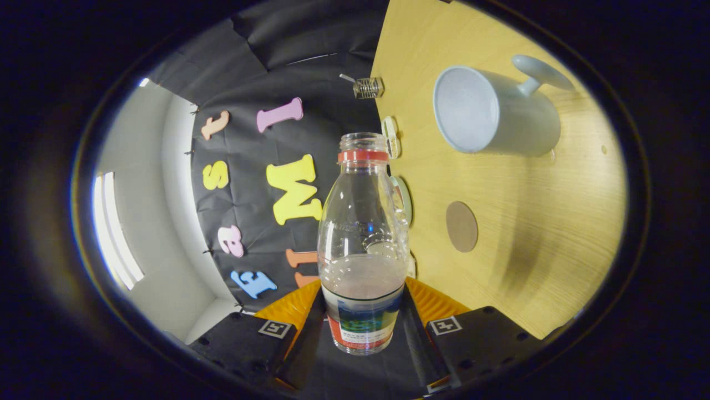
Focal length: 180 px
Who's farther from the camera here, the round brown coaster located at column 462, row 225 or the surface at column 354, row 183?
round brown coaster located at column 462, row 225

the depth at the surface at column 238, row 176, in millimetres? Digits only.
941

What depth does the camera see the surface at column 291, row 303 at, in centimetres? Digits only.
9.6

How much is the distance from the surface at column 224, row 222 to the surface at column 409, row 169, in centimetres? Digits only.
123.1

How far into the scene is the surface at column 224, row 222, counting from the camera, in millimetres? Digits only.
1017

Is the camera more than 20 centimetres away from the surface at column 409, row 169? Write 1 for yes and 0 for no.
1

